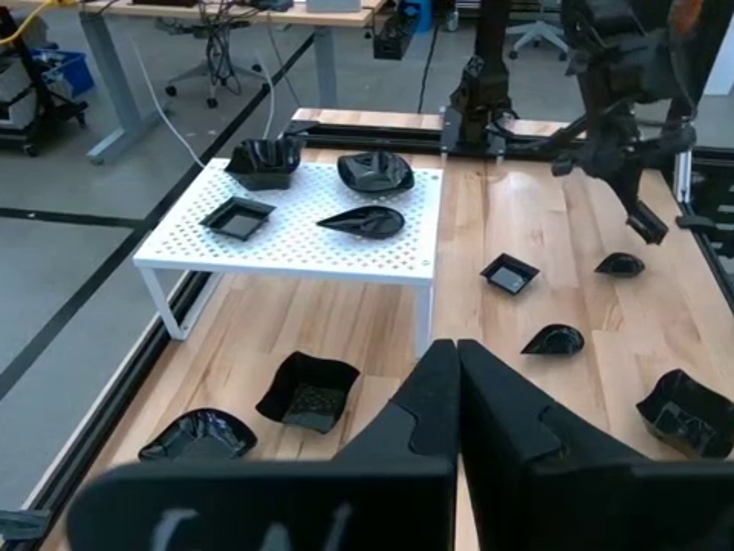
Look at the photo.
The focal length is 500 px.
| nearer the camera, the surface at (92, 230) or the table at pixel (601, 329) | table at pixel (601, 329) |
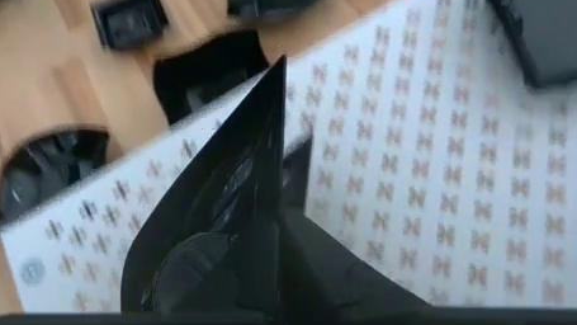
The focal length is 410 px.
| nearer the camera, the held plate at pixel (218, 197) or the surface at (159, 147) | held plate at pixel (218, 197) |
